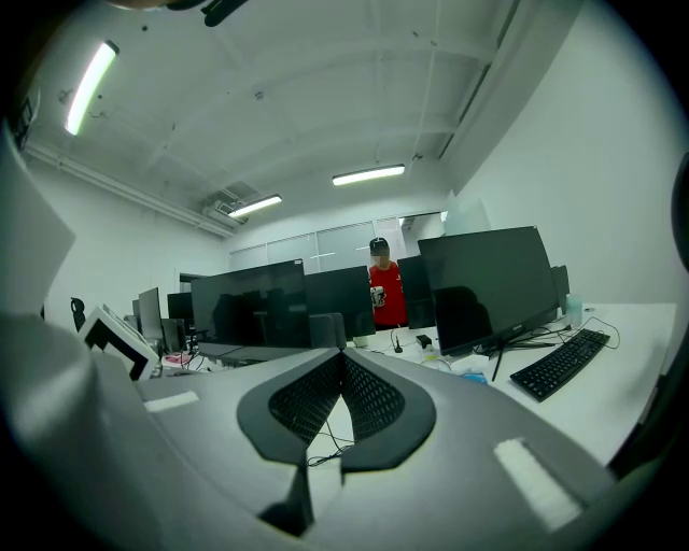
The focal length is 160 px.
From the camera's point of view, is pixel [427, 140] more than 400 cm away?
no
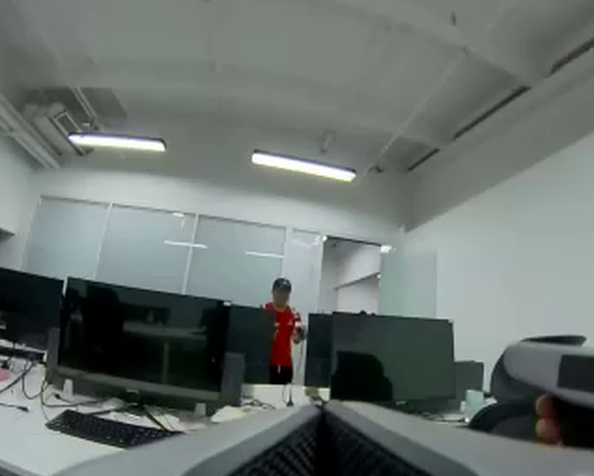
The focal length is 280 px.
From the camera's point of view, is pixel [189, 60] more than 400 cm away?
no
